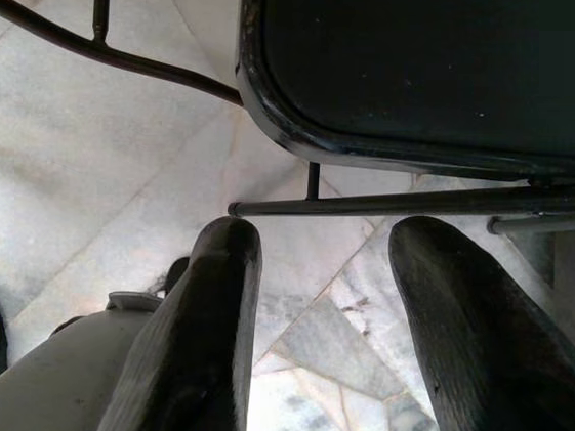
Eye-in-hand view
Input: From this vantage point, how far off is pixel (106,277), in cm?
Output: 63.3
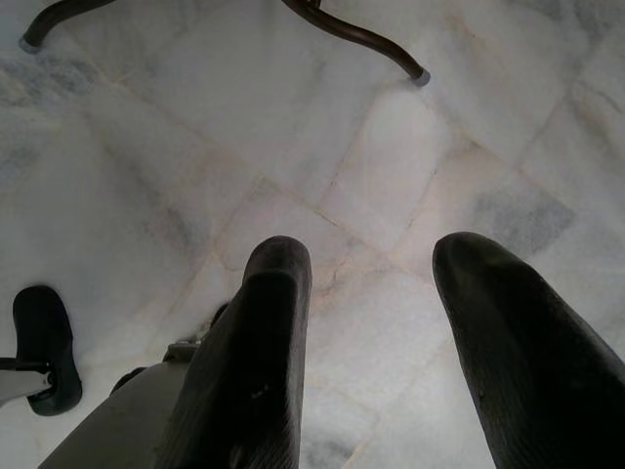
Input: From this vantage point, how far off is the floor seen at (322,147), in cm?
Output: 64.9
